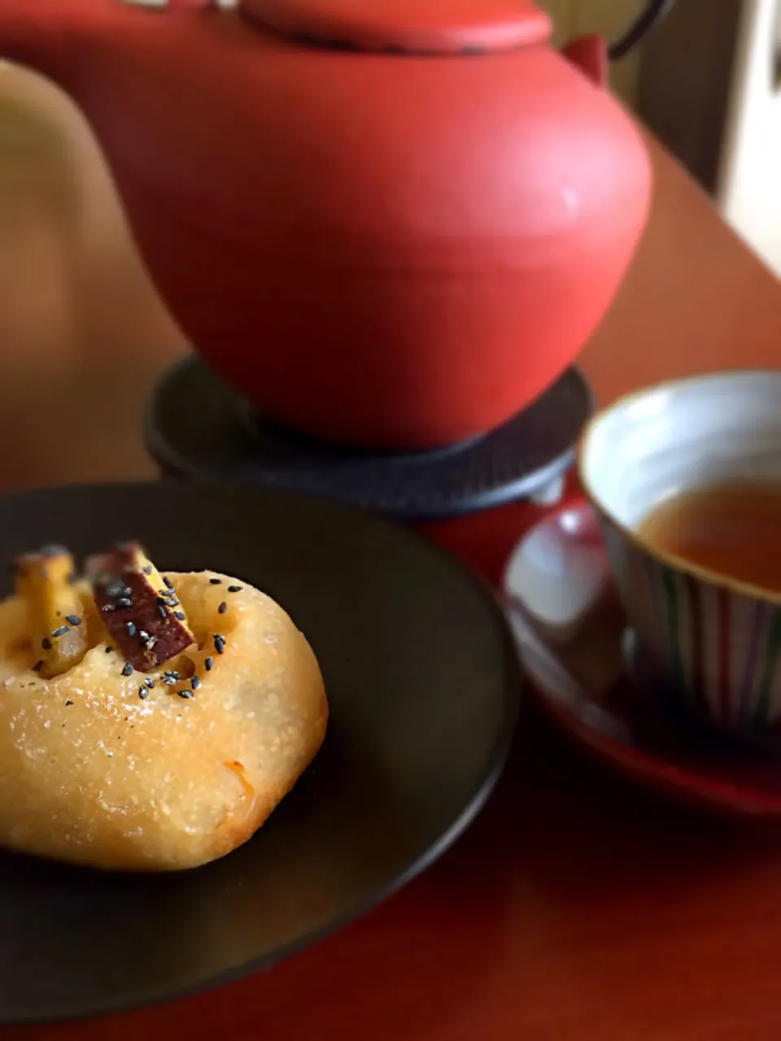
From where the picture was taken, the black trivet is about 460mm away.
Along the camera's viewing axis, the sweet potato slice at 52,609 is 340mm out.
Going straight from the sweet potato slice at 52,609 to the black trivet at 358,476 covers 140mm.
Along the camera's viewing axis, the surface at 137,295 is 593mm out.
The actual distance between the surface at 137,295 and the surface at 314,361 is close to 189mm.
